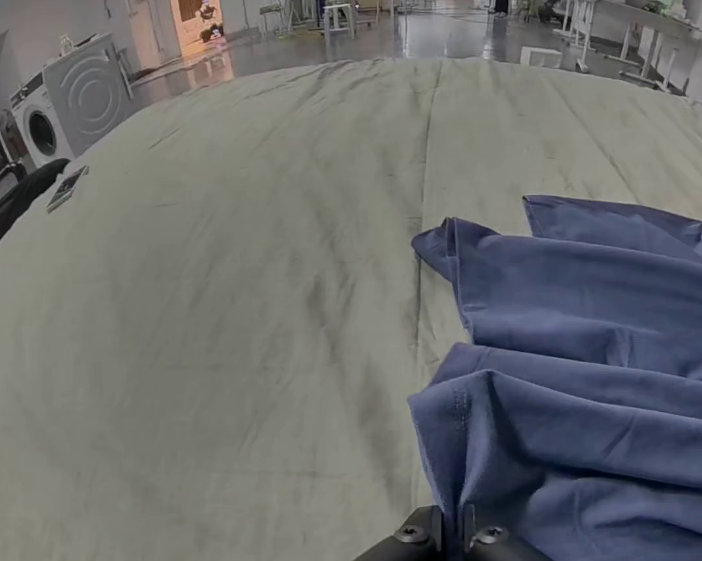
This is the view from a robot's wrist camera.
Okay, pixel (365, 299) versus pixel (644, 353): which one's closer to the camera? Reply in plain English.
Pixel (644, 353).
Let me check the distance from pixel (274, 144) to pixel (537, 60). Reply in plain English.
Approximately 297.8 cm.
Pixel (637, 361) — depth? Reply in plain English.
It's about 16.3 cm away.
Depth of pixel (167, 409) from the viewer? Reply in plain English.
That's 21.8 cm.
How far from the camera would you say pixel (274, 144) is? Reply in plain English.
Approximately 47.3 cm.
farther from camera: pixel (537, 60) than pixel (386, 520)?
Yes.
